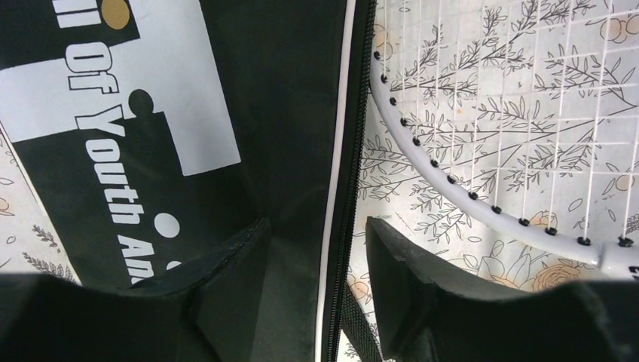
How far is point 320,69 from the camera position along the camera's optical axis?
4.81 inches

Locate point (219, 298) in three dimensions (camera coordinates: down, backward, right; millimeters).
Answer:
(26, -75, -24)

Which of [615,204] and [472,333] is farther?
[615,204]

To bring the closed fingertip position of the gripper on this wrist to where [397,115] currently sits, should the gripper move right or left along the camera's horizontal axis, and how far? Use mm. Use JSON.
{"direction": "right", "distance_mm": 39}

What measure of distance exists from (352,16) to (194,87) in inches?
2.62

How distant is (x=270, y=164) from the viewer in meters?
0.14

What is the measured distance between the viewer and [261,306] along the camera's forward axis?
0.16 meters

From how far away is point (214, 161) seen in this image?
0.447ft

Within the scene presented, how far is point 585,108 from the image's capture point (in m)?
0.15

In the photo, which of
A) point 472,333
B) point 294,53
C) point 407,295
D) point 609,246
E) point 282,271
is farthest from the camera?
point 609,246

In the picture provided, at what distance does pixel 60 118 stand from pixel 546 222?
9.45 inches

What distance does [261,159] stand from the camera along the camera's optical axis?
0.14 m

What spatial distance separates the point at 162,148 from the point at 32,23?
66 mm

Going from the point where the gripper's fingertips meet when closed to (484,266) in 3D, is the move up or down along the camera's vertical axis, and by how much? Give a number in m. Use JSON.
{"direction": "down", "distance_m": 0.028}

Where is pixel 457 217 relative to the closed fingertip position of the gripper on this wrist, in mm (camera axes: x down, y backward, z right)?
(-1, -23, 75)

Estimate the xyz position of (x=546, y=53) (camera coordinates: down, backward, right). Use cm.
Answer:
(-6.0, -14.7, 10.3)

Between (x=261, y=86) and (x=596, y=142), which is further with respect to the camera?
(x=596, y=142)

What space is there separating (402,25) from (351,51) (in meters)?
0.04

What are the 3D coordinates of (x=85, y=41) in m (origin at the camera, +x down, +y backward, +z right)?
(-0.056, -0.126, -0.093)

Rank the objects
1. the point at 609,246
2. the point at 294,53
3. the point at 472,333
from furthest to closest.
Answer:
the point at 609,246, the point at 294,53, the point at 472,333

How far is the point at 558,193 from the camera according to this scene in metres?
0.17

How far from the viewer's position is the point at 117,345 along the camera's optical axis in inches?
1.71

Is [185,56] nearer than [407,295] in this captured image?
No

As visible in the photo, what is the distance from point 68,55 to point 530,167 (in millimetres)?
215

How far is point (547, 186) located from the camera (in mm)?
167

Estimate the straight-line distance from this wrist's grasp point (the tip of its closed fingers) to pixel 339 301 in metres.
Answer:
0.04

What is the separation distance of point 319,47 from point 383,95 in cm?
4.6
